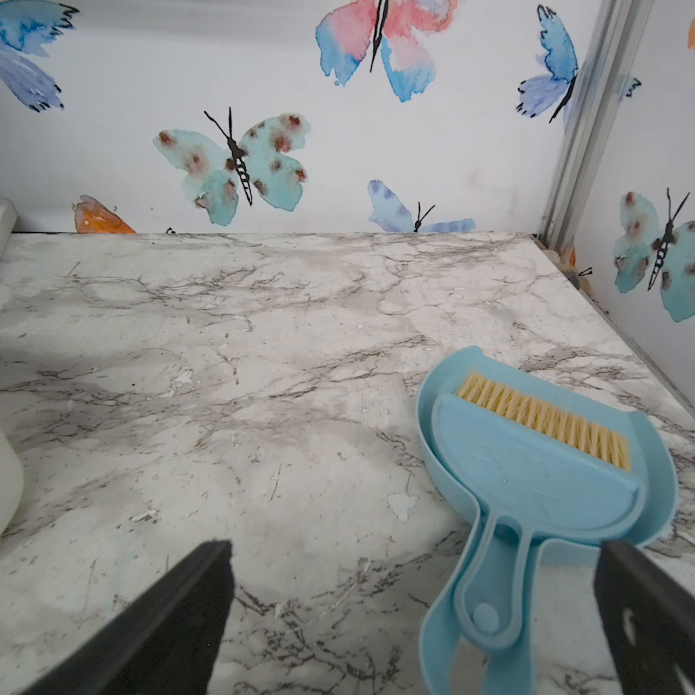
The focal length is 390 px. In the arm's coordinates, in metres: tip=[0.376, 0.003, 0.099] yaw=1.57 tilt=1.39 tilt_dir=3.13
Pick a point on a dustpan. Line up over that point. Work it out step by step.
Dustpan: pixel (443, 656)
Spot straight below the gripper: (388, 687)
Offset right in the picture ~ 0.016 m
Offset up in the picture ~ 0.000 m
Picture right, in the arm's axes = (cos(yaw), sin(yaw)) = (cos(1.57), sin(1.57)) = (0.001, 1.000)
Picture up, in the arm's axes = (-sin(yaw), cos(yaw)) = (-1.000, 0.001)
Move = offset right * picture right + offset up * picture up = 0.016 * (0.001, 1.000) + 0.000 * (-1.000, 0.001) = (0.000, 0.016) m
Target = tip + move = (0.376, 0.003) + (0.000, 0.016) = (0.376, 0.019) m
Distance to move = sqrt(0.000**2 + 0.016**2) = 0.016 m
Already lined up (within 0.02 m)? 0.016 < 0.02, so yes
